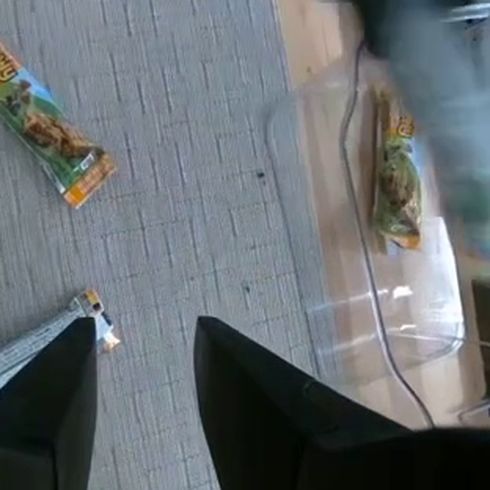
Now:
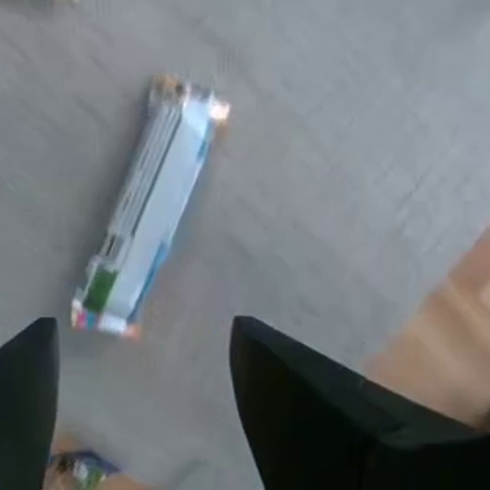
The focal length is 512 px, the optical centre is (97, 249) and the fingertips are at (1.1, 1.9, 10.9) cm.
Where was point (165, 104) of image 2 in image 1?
[81, 308]
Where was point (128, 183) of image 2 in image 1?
[21, 340]
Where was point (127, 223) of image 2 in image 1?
out of view
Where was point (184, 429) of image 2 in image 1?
out of view
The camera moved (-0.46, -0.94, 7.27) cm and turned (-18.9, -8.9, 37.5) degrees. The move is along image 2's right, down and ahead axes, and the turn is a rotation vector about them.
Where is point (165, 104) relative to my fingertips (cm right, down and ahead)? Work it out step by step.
Match in image 1: (81, 308)
Lens distortion: small
With the camera's turn undone = (81, 308) rotated by (18.9, 8.9, -37.5) degrees = (142, 120)
Shift in x = 142 - 165 = -23 px
Pixels from centre = 142 - 97 = 45 px
Depth = (focal length · move right - pixels from centre · move ahead) / shift = (512 · (-0.46) - 45 · 7.27) / (-23) = (-235.52 - 327.15) / (-23) = -562.67 / (-23) = 24.5 cm
Right of the camera = (x - centre x) · depth / focal length = (165 - 97) · 24.5 / 512 = 3.3 cm
Down from the camera = (y - centre y) · depth / focal length = (104 - 249) · 24.5 / 512 = -6.9 cm
Offset = (right, down, depth) - fingertips = (3.3, -6.9, 24.5) - (1.1, 1.9, 10.9) = (2.2, -8.8, 13.6) cm
Would closing now pinch that exact spot? no
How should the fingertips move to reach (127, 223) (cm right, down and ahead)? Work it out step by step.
Match in image 1: out of view, so can't triangulate
Depth ≈ 25.5 cm
Right of the camera = (x - centre x) · depth / focal length = (127 - 97) · 25.5 / 512 = 1.5 cm
Down from the camera = (y - centre y) · depth / focal length = (223 - 249) · 25.5 / 512 = -1.3 cm
Offset = (right, down, depth) - fingertips = (1.5, -1.3, 25.5) - (1.1, 1.9, 10.9) = (0.4, -3.2, 14.6) cm
Would closing now pinch that exact spot? no
